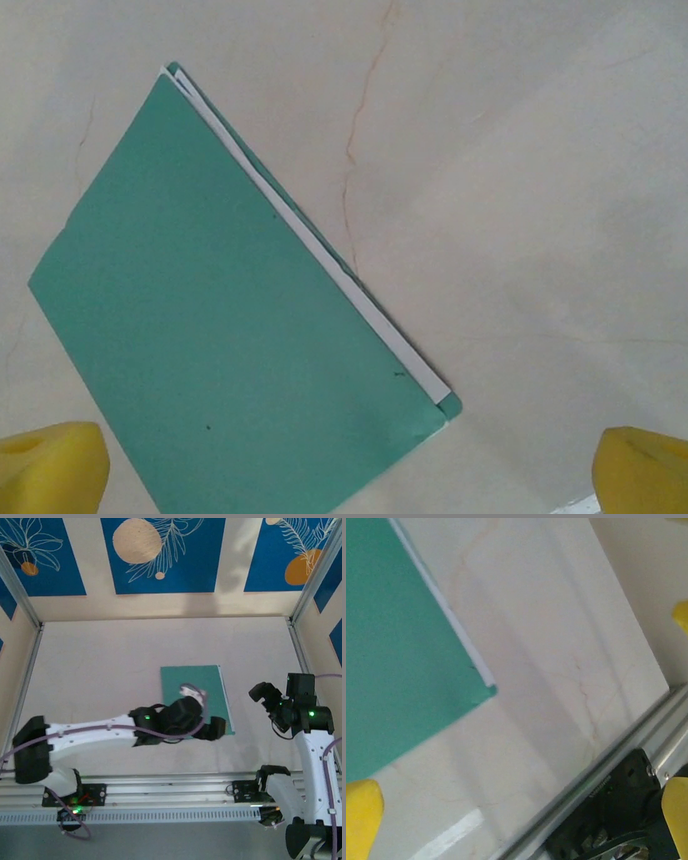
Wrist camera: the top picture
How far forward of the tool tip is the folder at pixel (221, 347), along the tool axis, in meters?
0.214 m
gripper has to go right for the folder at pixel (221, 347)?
Nope
